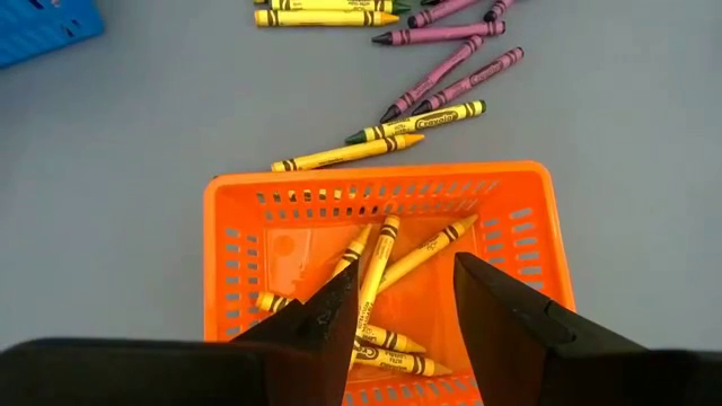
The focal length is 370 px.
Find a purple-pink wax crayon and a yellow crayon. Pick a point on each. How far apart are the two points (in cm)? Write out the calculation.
Purple-pink wax crayon: at (472, 44), depth ≈ 23.7 cm
Yellow crayon: at (455, 113), depth ≈ 22.5 cm
Offset across the image ≈ 5.0 cm
Depth offset = 23.7 - 22.5 = 1.2 cm
Distance = √(offset across the image² + depth offset²) = √(5.0² + 1.2²) = 5.1 cm
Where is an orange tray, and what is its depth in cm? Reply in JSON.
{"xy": [284, 219], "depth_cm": 19.5}
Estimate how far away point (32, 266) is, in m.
0.18
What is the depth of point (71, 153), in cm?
19.9
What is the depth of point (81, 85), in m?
0.21
